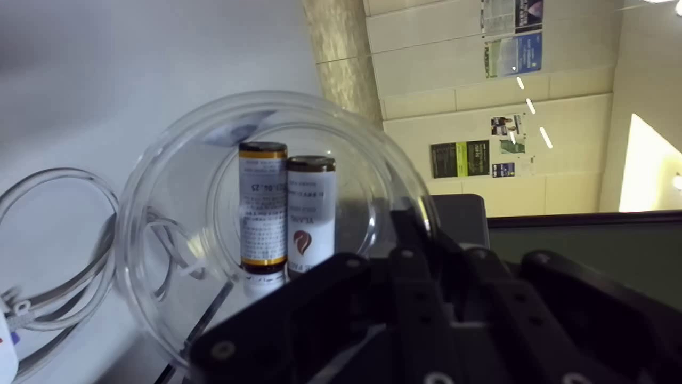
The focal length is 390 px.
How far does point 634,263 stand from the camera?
1.212m

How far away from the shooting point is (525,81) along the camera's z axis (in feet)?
14.706

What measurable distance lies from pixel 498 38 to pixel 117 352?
15.674 ft

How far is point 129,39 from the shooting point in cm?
46.1

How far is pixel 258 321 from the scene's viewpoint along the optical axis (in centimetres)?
9.3

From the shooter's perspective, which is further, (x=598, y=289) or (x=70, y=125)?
(x=70, y=125)

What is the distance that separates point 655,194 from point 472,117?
1.978m

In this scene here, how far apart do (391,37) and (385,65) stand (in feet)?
1.054

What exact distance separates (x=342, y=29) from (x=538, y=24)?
2.115 metres

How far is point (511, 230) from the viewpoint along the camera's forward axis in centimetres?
141.7

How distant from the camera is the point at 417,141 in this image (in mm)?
5016

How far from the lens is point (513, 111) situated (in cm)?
463.3

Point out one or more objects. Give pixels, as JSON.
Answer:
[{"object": "bowl", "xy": [126, 250]}, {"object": "bottles", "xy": [311, 213]}]

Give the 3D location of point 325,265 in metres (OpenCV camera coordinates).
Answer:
(-0.005, 0.022, 0.119)

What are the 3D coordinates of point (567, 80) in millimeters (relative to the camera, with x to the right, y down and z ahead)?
(2528, -1277, 4400)

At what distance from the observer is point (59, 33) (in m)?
0.383

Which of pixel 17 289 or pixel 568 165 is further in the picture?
pixel 568 165

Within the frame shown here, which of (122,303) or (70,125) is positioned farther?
(122,303)
